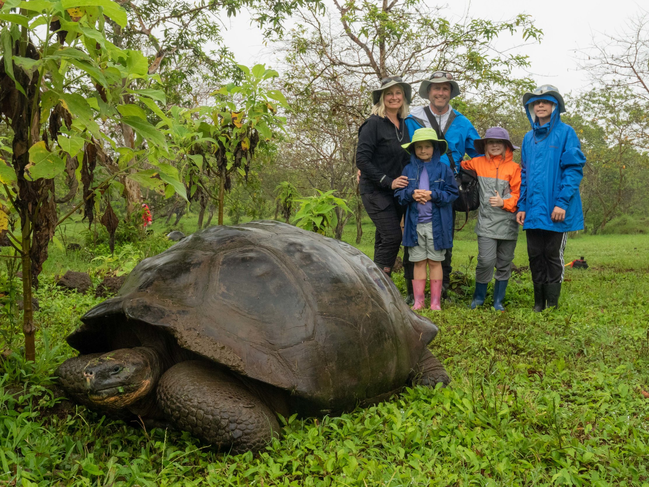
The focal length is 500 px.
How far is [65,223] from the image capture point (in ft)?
15.1

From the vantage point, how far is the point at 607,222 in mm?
25040

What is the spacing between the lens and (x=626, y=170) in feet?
70.2

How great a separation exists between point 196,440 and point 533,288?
12.5 ft

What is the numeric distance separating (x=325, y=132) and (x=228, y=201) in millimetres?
3163

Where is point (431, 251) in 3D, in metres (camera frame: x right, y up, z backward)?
(0.93, -0.07, -4.39)

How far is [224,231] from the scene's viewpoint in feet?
8.08

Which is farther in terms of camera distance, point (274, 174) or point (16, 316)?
point (274, 174)

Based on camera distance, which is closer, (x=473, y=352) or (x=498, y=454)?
(x=498, y=454)

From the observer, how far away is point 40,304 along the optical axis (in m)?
3.76

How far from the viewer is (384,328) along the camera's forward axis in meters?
2.38

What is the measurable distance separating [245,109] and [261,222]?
1.59m

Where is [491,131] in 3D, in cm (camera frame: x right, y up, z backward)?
(150, 101, -449)

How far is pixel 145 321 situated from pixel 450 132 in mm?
3672

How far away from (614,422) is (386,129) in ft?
10.4

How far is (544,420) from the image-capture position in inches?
84.0

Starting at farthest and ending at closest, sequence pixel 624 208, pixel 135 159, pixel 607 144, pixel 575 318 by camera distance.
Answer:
pixel 624 208 → pixel 607 144 → pixel 575 318 → pixel 135 159

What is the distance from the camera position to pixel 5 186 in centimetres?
238

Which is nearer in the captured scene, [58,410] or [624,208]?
[58,410]

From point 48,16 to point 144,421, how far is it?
1.53 meters

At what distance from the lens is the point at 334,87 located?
9.04 metres

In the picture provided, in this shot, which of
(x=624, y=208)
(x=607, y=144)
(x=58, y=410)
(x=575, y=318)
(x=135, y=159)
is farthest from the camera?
(x=624, y=208)

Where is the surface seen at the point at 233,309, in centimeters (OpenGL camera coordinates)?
(-36, -27, -204)
